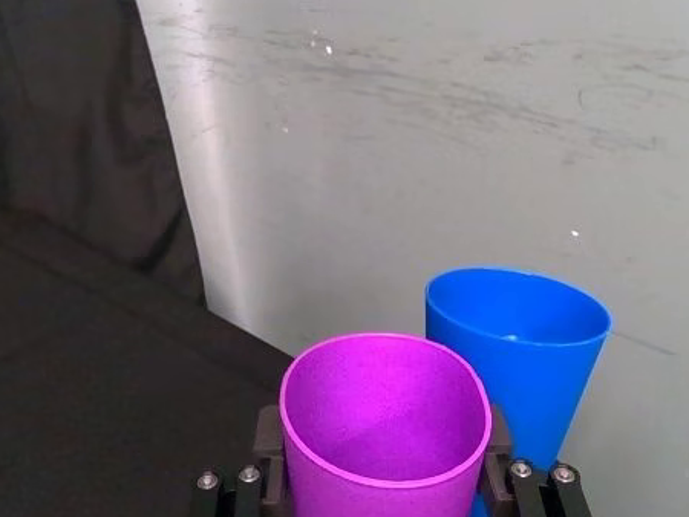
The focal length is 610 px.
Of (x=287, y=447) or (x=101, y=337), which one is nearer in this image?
(x=287, y=447)

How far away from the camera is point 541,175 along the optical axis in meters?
0.571

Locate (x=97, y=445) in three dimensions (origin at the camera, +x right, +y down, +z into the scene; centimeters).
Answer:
(-16.3, 12.3, 39.8)

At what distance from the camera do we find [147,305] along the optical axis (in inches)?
21.57

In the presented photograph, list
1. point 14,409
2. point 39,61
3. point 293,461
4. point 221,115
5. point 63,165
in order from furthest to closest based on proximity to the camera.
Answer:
point 221,115 > point 63,165 > point 39,61 > point 14,409 > point 293,461

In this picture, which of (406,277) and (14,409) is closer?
(14,409)

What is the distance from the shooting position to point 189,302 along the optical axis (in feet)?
1.811

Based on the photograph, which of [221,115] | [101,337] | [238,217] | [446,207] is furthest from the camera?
[238,217]

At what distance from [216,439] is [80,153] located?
21.09 inches

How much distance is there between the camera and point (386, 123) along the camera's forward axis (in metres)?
0.675

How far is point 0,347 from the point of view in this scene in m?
0.492

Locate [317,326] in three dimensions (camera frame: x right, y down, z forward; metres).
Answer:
(-0.041, 0.103, 0.922)

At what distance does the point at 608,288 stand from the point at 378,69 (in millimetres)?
327

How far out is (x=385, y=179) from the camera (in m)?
0.709

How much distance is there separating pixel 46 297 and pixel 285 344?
1.615ft

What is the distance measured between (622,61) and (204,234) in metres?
0.727

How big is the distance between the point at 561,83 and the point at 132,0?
0.528 metres

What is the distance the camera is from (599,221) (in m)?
0.548

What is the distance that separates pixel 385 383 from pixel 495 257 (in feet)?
1.625

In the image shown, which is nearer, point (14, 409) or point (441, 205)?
point (14, 409)

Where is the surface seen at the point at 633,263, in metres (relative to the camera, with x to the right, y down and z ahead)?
(0.258, 0.005, 0.542)

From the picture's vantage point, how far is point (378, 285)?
2.581 feet

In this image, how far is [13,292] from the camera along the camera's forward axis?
57.1 cm
